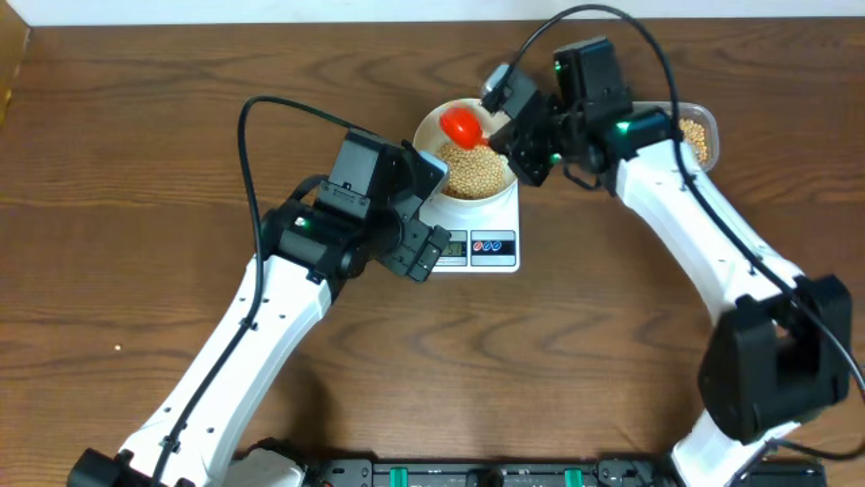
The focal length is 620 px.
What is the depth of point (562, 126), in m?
0.686
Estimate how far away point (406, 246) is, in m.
0.667
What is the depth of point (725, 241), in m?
0.485
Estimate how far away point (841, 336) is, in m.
0.445
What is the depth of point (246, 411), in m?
0.453
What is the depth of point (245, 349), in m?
0.447
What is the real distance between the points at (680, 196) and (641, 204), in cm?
4.7
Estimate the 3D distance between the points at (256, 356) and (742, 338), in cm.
34.5
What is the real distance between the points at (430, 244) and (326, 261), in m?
0.212
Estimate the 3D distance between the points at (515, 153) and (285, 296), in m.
0.355
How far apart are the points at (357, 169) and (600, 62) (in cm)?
26.8
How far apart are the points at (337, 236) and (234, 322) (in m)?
0.104
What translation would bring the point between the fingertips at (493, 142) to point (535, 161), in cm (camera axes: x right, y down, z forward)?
4.1, 3.7, -8.7
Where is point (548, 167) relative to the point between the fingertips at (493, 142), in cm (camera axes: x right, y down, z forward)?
5.8, 4.2, -7.4
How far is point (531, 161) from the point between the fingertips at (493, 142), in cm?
10.4
